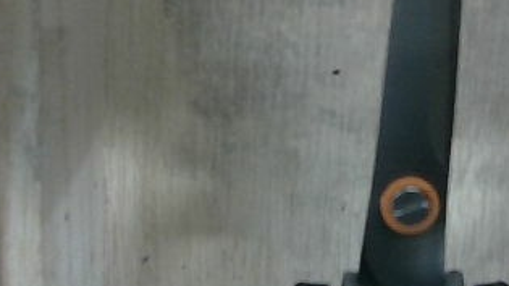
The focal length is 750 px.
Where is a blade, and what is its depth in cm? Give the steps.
Location: (403, 265)
Edge pixels: (391, 17), (457, 22)
Span in the image = sqrt((457 - 391)**2 + (22 - 17)**2) = 66 px
Physical span ~ 1.2 cm
Depth = focal length * physical span / span in the image = 750 * 1.2 / 66 = 13.6 cm
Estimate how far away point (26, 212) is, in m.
0.16
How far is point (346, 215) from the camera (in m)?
0.19
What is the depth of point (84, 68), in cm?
17.7
